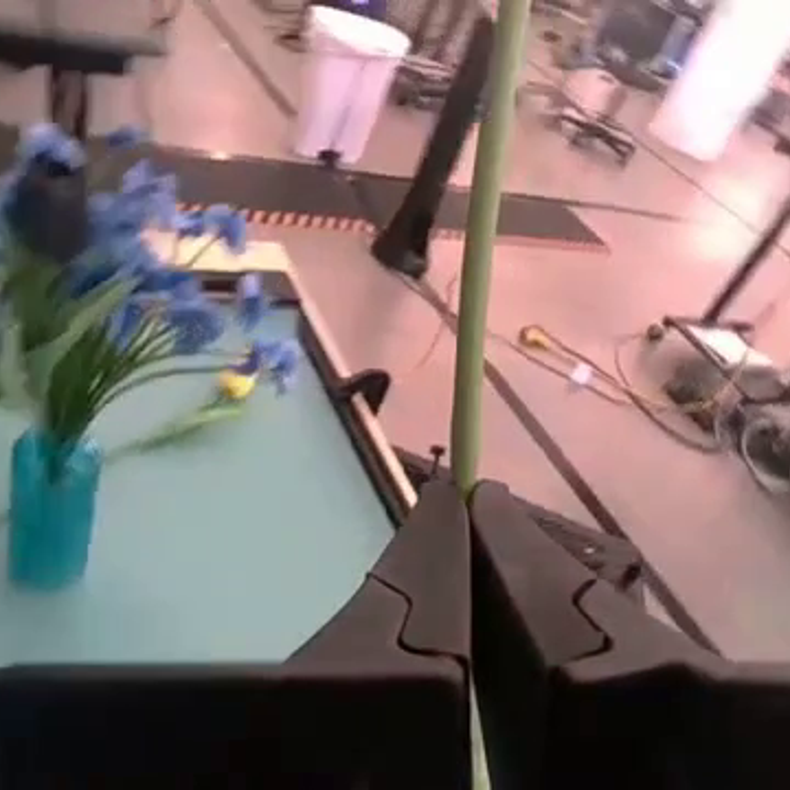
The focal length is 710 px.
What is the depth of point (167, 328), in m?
0.39
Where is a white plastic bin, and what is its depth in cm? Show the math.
Pixel: (358, 47)
Edge pixels: (305, 79), (385, 95)
Apparent size = sqrt((385 - 305)^2 + (95 - 79)^2) = 82 px
Real size: about 36.7 cm
Depth = focal length * real size / apparent size = 710 * 36.7 / 82 = 317.8 cm
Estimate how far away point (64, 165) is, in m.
0.31
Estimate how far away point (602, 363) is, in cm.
295.0
